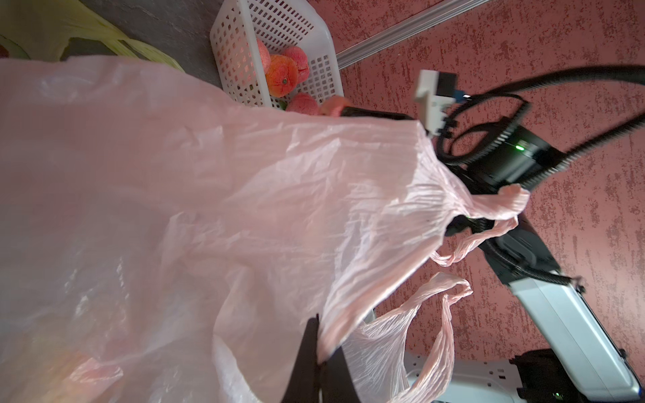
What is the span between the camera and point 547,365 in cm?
30.1

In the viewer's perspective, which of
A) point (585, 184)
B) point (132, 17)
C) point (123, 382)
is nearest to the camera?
point (123, 382)

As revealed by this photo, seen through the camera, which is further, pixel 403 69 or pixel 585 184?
pixel 403 69

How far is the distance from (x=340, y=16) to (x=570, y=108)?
23.04 inches

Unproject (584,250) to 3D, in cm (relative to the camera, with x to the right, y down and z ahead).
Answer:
(63.0, 11.3, 53.8)

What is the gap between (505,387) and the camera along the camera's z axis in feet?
1.118

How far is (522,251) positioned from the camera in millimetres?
250

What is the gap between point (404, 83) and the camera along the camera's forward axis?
685 mm

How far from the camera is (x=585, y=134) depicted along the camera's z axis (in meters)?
0.518

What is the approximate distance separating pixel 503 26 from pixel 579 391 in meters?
0.705

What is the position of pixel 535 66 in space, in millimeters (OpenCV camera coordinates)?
(522, -302, 547)

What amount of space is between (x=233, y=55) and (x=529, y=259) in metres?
0.418

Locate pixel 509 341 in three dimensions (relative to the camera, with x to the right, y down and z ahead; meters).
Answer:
(0.525, 0.368, 0.626)

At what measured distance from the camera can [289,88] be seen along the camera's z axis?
0.400 m

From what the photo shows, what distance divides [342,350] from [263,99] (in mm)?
254

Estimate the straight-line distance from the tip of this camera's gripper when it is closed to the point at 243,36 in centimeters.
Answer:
29.4

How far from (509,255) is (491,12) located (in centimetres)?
63.8

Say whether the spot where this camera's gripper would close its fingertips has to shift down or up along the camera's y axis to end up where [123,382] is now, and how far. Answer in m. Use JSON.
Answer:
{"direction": "down", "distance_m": 0.076}

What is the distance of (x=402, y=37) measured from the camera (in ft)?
2.179

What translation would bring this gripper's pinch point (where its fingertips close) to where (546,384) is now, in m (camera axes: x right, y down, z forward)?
(0.304, 0.182, 0.208)

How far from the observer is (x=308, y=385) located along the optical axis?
0.204 ft

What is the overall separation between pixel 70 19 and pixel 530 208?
85.9cm

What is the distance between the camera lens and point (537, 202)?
0.569 m

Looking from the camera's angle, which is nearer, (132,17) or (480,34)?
(132,17)

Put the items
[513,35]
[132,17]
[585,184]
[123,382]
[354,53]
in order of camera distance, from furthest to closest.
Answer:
[354,53], [513,35], [585,184], [132,17], [123,382]

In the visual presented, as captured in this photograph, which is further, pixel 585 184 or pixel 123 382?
pixel 585 184

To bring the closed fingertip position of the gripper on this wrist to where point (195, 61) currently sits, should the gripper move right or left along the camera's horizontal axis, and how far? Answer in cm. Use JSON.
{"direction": "left", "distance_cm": 16.9}
